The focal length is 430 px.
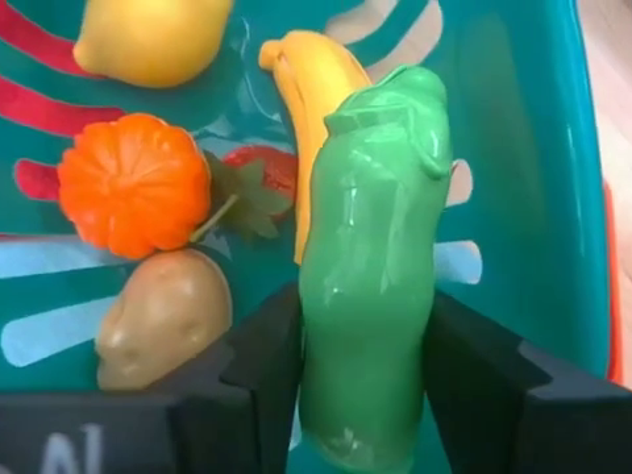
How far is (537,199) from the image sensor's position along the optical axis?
105mm

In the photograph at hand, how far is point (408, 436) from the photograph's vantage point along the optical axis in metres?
0.093

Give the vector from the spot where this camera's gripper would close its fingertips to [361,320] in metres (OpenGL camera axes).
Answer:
(-0.003, 0.001, 0.024)

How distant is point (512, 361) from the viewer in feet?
0.219

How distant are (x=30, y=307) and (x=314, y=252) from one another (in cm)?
14.2

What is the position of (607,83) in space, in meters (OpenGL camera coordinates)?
(0.145, 0.076, -0.208)

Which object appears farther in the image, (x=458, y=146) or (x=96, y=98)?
(x=96, y=98)

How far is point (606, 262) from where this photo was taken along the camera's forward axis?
9.4cm

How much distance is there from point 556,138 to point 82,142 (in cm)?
15.0

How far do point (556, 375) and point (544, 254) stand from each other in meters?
0.049

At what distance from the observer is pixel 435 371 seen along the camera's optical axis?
0.094 metres

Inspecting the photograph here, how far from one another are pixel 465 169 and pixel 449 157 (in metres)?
0.053

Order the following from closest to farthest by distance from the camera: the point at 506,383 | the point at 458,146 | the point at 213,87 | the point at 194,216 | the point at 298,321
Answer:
1. the point at 506,383
2. the point at 298,321
3. the point at 458,146
4. the point at 194,216
5. the point at 213,87

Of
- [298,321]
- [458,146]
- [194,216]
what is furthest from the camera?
[194,216]

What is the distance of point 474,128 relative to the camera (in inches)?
5.11

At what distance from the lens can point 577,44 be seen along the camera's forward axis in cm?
9.3

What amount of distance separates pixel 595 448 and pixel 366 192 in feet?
0.175

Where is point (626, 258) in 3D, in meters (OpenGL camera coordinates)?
(0.150, -0.011, -0.203)

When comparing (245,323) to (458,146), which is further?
(458,146)

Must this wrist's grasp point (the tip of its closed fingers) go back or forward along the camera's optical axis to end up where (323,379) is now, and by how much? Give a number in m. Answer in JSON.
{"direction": "back", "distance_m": 0.019}

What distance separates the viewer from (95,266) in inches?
6.88

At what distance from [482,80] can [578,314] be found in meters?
0.070

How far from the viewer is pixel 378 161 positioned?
8.4 cm

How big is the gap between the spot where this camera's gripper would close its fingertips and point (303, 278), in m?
0.024

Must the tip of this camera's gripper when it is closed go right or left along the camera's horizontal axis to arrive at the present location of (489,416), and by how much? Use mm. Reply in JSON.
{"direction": "right", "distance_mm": 17}

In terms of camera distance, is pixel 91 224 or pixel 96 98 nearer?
pixel 91 224

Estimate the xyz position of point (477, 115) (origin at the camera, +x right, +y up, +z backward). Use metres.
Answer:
(0.049, 0.037, -0.127)
